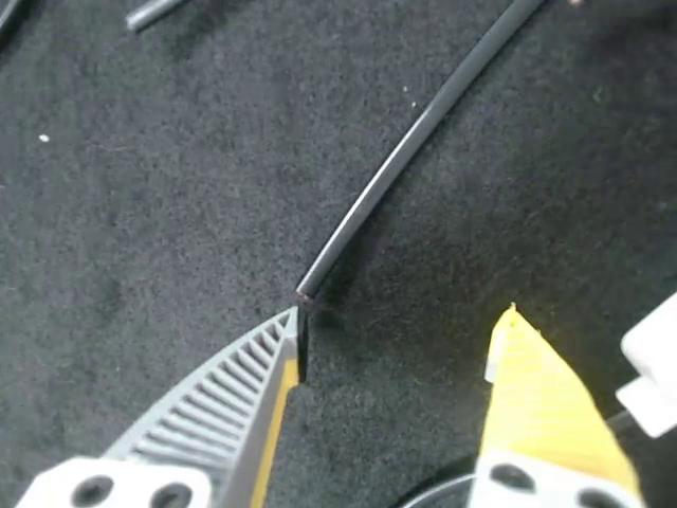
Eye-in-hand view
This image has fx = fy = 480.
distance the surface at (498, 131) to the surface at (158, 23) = 88 mm
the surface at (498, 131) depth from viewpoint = 112 mm
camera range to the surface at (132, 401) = 142 mm
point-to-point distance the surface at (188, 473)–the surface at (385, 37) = 99 mm
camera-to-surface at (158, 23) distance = 122 mm
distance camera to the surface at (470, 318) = 120 mm
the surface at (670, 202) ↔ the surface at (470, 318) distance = 51 mm
